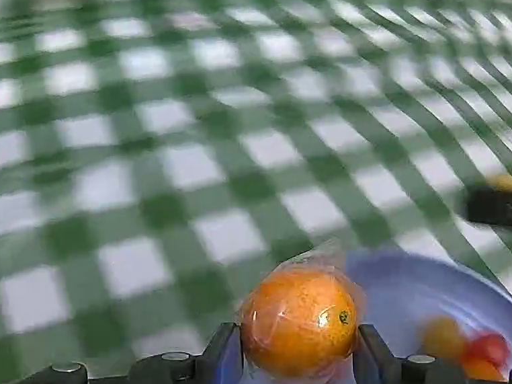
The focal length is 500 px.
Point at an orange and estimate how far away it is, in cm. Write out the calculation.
Pixel: (300, 319)
Endpoints: (242, 321), (357, 321)
Apparent size = 357 - 242 = 115 px
Actual size: about 3.4 cm
Distance from the camera = focal length * actual size / apparent size = 500 * 3.4 / 115 = 14.8 cm
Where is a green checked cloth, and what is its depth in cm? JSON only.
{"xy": [113, 40], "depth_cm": 37.7}
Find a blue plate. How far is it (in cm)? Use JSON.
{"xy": [408, 289], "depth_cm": 29.5}
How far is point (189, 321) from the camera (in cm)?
25.7
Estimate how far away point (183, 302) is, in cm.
26.2
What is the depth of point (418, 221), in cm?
34.9
